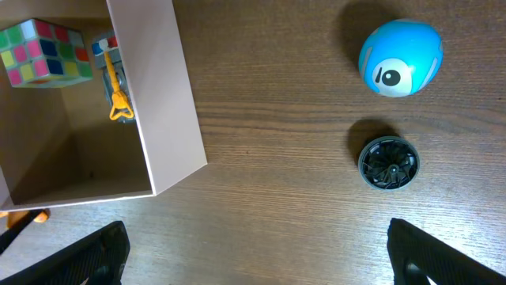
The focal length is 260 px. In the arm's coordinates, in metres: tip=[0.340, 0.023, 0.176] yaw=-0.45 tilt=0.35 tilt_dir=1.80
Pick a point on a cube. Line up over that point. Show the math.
Cube: pixel (43, 51)
Going straight down, the gripper lands at: (290, 147)
Gap right in the image: about -0.248 m
Gap up in the image: about 0.099 m
Image right, in the arm's axes = (cos(yaw), sin(yaw)) = (cos(-0.45), sin(-0.45)) = (0.900, -0.435)
Image up, in the arm's axes = (-sin(yaw), cos(yaw)) = (0.435, 0.900)
Move = gap right * image right + gap up * image up = -0.248 * (0.900, -0.435) + 0.099 * (0.435, 0.900) = (-0.180, 0.197) m
New position = tip + move = (0.340, 0.023) + (-0.180, 0.197) = (0.160, 0.220) m
Length of the move = sqrt((-0.180)^2 + 0.197^2) = 0.267 m
Already lined up (within 0.02 m)? 0.267 >= 0.02, so no
